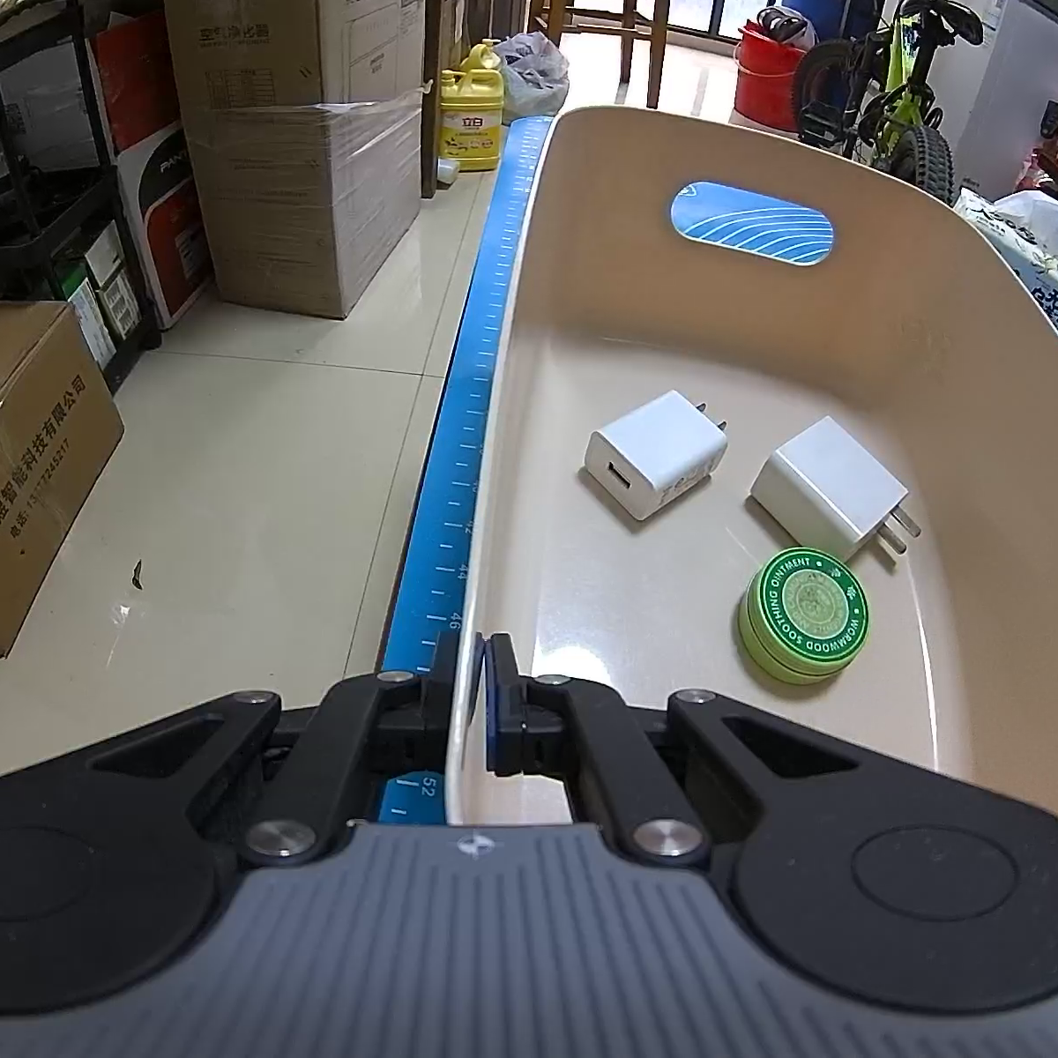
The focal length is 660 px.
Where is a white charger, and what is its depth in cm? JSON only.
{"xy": [664, 447], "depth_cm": 24.1}
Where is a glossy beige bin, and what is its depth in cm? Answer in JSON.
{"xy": [1022, 653], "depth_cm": 17.6}
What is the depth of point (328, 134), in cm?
76.4
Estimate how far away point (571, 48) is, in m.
2.057
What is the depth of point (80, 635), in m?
0.664
